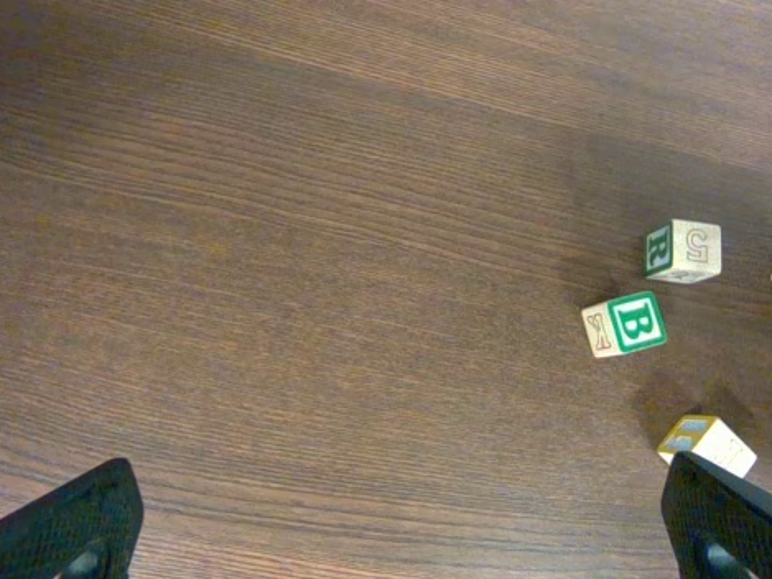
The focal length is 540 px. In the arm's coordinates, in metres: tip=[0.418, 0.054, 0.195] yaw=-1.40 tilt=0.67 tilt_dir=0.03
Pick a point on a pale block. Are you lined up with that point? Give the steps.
Pale block: at (685, 244)
Going straight down, the gripper lands at: (361, 435)
Error right in the picture ≈ 0.182 m
Error up in the picture ≈ 0.110 m
Picture right, in the arm's axes = (cos(yaw), sin(yaw)) = (cos(-1.40), sin(-1.40)) = (0.170, -0.985)
Picture up, in the arm's axes = (-sin(yaw), cos(yaw)) = (0.985, 0.170)
Move = error right · picture right + error up · picture up = 0.182 · (0.170, -0.985) + 0.110 · (0.985, 0.170) = (0.139, -0.161) m
Goal = tip + move = (0.418, 0.054) + (0.139, -0.161) = (0.557, -0.107) m
Distance to move = √(0.139² + (-0.161)²) = 0.213 m
Lined up (within 0.02 m)? 0.213 ≥ 0.02, so no
